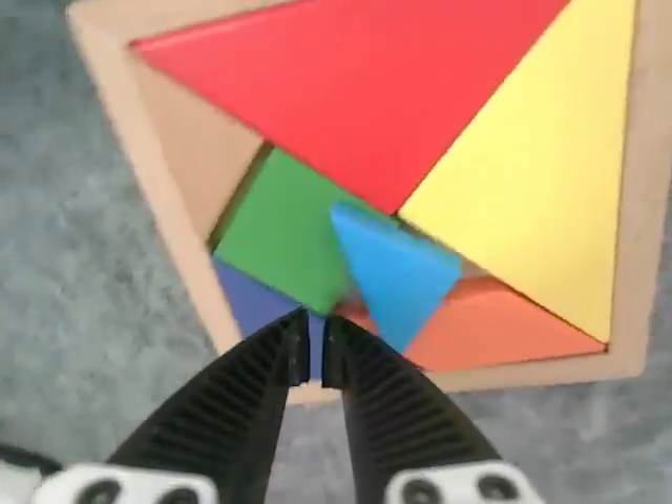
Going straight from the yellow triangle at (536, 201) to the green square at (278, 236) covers 0.063 metres.
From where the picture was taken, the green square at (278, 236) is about 0.124 metres away.
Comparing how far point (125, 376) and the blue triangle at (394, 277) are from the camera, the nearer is the blue triangle at (394, 277).
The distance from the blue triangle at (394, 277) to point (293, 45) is 0.060 metres.
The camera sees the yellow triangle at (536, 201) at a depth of 0.113 metres.
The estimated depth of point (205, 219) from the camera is 0.127 metres.
